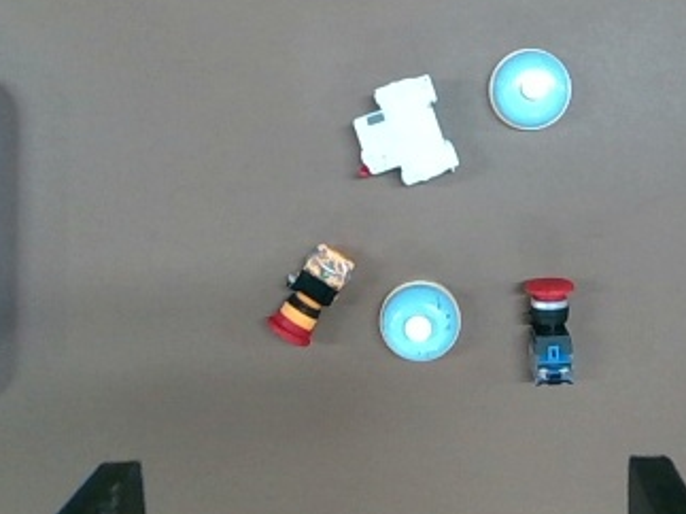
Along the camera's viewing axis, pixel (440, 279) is 66.2 centimeters out.
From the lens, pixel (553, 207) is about 64.4 centimeters away.
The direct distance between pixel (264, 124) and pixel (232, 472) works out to 28.3 centimeters.
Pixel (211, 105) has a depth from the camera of 66.5 centimeters.
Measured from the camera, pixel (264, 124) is 66.2 centimeters away.
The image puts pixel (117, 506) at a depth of 14.6 centimeters.
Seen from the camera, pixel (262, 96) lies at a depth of 65.9 centimeters.
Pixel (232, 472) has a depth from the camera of 70.0 centimeters.
